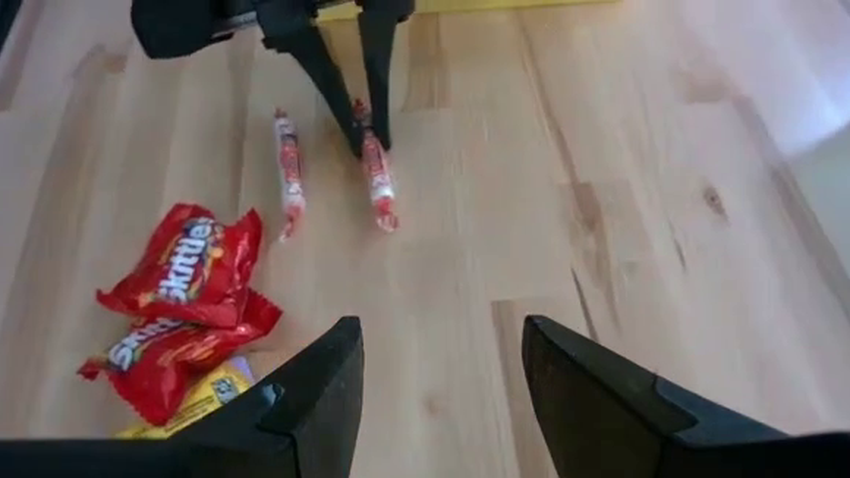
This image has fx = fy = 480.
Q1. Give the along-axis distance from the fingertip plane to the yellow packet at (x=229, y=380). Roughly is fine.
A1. about 9 centimeters

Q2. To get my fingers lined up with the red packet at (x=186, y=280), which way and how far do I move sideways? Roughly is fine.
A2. left by 12 centimeters

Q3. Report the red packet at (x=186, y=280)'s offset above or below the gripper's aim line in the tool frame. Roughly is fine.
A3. down by 3 centimeters

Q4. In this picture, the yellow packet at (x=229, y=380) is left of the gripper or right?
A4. left

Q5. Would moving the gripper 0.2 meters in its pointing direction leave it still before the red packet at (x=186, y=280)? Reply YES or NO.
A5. NO

